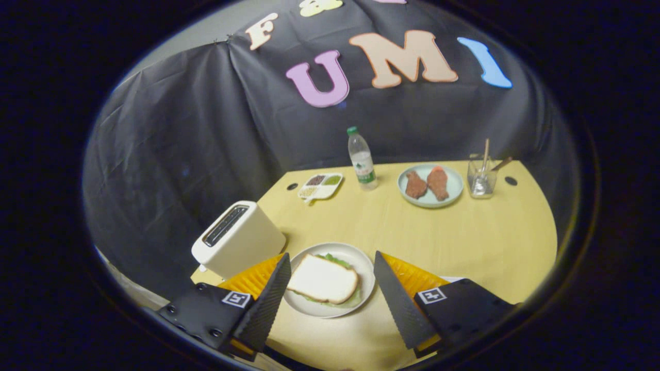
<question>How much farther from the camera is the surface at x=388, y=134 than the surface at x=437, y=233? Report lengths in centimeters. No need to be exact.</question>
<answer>28 centimetres</answer>
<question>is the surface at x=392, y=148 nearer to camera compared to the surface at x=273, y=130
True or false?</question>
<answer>True</answer>
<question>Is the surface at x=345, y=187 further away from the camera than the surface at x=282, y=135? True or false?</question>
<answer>False</answer>
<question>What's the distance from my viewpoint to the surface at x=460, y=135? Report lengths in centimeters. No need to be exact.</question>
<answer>48 centimetres</answer>
